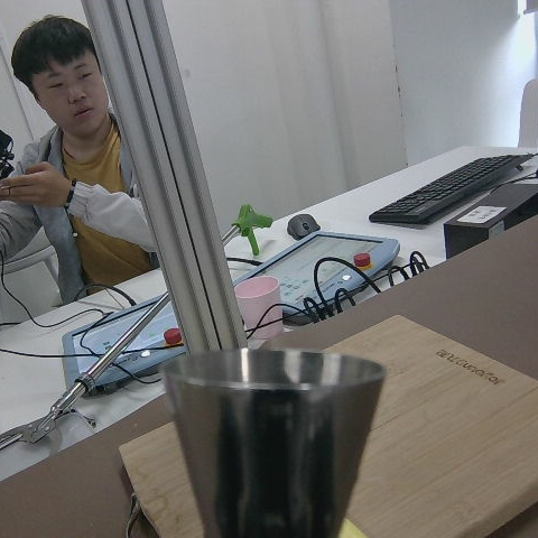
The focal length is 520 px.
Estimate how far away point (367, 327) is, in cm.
59.3
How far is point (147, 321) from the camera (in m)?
0.845
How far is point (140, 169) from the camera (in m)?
0.473
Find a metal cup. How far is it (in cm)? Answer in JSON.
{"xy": [269, 443], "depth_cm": 16.7}
